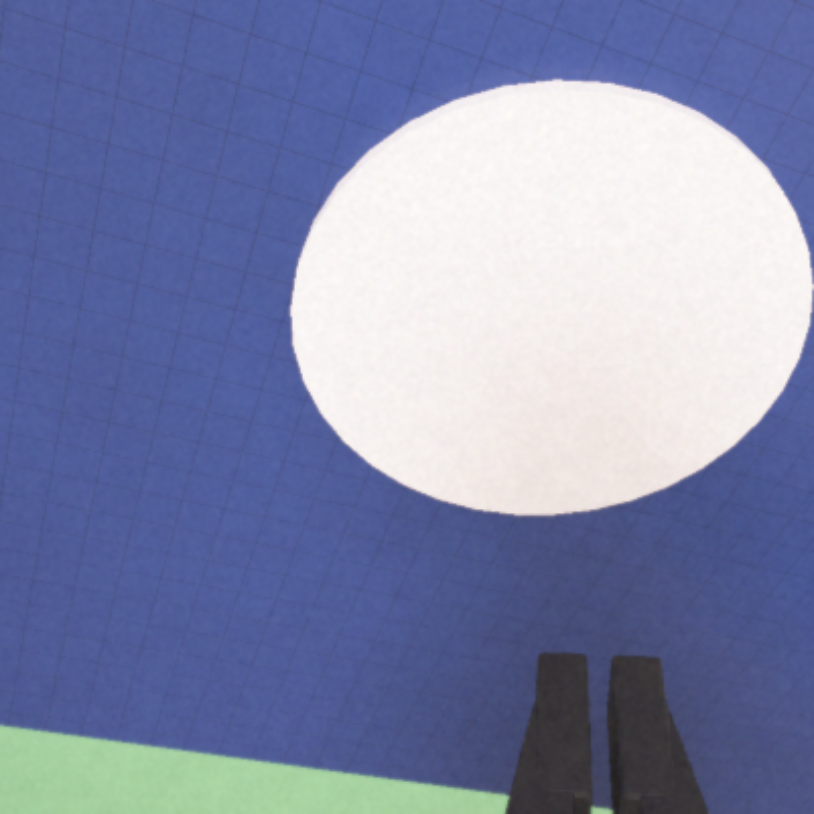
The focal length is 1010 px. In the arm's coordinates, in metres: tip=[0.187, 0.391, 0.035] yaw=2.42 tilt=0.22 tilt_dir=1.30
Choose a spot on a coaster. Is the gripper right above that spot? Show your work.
Coaster: pixel (551, 297)
Spot straight below the gripper: (548, 335)
Error right in the picture ≈ 0.000 m
Error up in the picture ≈ 0.009 m
Picture right, in the arm's axes = (cos(yaw), sin(yaw)) = (cos(2.42), sin(2.42)) = (-0.751, 0.661)
Picture up, in the arm's axes = (-sin(yaw), cos(yaw)) = (-0.661, -0.751)
Move = error right · picture right + error up · picture up = 0.000 · (-0.751, 0.661) + 0.009 · (-0.661, -0.751) = (-0.006, -0.007) m
Goal = tip + move = (0.187, 0.391) + (-0.006, -0.007) = (0.181, 0.384) m
Distance to move = √((-0.006)² + (-0.007)²) = 0.009 m
Lined up (within 0.02 m)? 0.009 < 0.02, so yes
